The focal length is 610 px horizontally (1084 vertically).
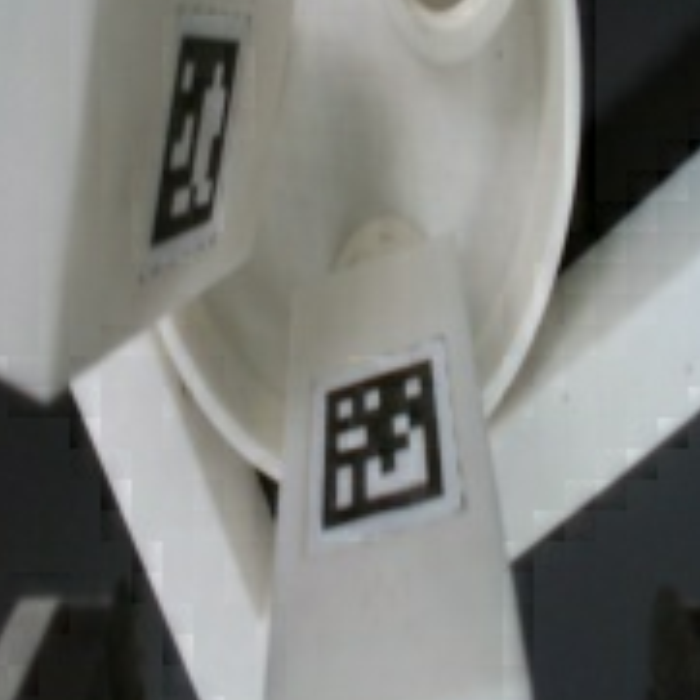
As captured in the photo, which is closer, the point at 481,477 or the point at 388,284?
the point at 481,477

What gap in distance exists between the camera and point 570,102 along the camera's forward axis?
13.2 cm

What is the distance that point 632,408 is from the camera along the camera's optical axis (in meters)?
0.14

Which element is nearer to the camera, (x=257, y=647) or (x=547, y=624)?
(x=257, y=647)

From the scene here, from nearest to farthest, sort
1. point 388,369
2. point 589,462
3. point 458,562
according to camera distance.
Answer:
point 458,562 → point 388,369 → point 589,462

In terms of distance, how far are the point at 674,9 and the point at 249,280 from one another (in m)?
0.12

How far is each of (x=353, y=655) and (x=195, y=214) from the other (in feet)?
0.17

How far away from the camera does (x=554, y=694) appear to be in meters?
0.20

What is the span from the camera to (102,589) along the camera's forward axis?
19.1 centimetres

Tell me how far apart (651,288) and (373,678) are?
9.3 cm

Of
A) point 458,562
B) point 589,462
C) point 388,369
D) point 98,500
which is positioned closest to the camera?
point 458,562

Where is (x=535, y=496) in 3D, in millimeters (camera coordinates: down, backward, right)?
(20, -150, 45)

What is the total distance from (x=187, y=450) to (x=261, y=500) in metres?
0.04

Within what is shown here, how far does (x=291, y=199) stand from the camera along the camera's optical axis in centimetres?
16.0

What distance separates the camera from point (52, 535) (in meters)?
0.19

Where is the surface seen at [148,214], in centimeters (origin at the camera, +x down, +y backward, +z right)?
(-1.2, -9.5, -3.1)

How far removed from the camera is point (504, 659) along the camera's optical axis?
0.08 meters

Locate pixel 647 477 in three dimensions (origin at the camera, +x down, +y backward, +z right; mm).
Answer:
(21, -183, 89)

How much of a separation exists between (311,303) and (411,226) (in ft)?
0.13

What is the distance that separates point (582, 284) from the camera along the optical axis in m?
0.16

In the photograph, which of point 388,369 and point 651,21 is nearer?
point 388,369

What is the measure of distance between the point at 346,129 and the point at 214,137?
53 millimetres

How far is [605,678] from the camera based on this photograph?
19.7cm
